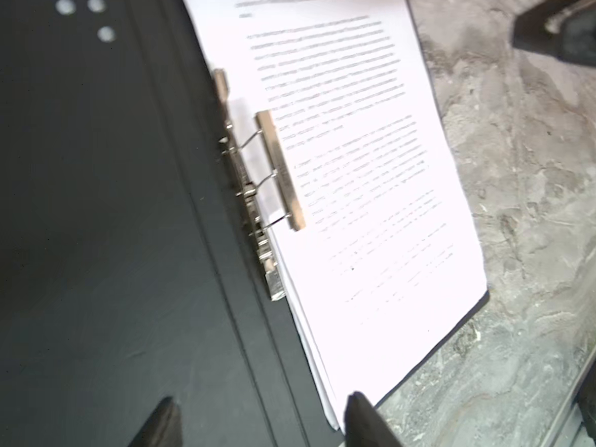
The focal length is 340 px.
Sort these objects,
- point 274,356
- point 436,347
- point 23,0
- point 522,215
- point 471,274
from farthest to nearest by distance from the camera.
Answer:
point 522,215
point 471,274
point 436,347
point 274,356
point 23,0

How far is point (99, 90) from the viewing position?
0.546 feet

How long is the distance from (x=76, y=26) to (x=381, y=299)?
253 millimetres

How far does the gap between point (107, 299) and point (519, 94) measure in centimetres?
48.3

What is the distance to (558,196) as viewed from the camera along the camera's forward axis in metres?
0.47

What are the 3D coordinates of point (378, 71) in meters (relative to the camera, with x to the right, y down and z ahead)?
(0.065, -0.117, 0.289)

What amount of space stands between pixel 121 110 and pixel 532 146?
1.511ft

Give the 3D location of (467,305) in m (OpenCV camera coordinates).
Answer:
(0.152, 0.070, 0.332)

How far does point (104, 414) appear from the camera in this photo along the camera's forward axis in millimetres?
158

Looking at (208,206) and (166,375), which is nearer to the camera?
(166,375)

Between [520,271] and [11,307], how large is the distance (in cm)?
44.8

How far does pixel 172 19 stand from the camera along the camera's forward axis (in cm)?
19.3

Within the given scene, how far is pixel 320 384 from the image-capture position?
0.23 metres

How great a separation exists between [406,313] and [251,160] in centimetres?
17.0

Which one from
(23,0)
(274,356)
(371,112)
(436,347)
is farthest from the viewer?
(436,347)

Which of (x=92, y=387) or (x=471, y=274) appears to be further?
(x=471, y=274)

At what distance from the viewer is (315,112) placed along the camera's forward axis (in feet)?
0.81

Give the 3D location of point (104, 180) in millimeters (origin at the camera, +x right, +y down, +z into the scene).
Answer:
(-100, -20, 165)

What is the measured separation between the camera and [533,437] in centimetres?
38.3

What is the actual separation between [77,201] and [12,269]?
3.9 centimetres

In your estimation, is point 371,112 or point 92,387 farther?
point 371,112

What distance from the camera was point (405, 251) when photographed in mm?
290

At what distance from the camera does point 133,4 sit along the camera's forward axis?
0.18m
